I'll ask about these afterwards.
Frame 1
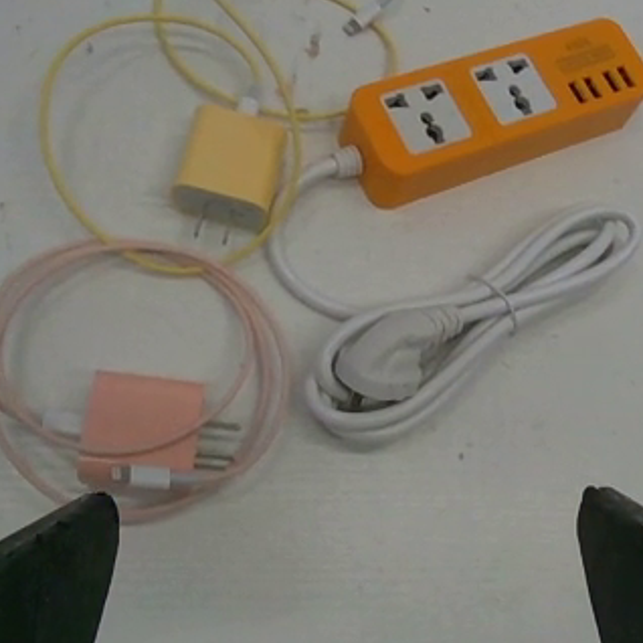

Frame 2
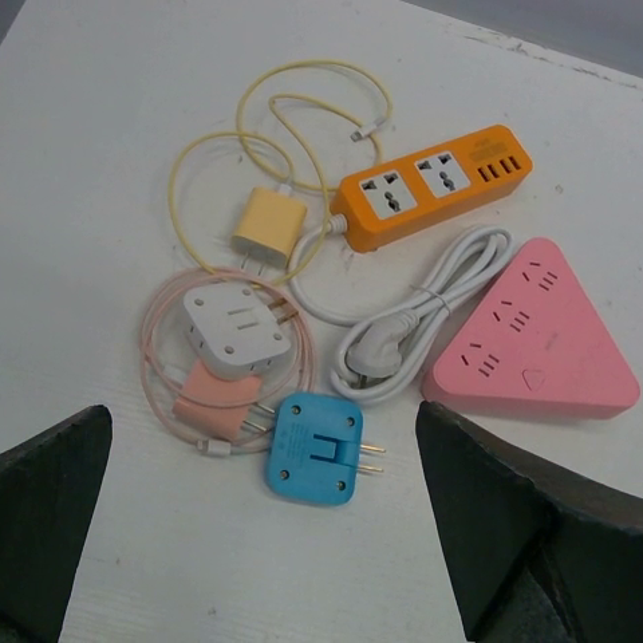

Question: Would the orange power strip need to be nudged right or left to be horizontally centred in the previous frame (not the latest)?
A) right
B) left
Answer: B)

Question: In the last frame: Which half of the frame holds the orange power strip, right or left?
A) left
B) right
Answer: B)

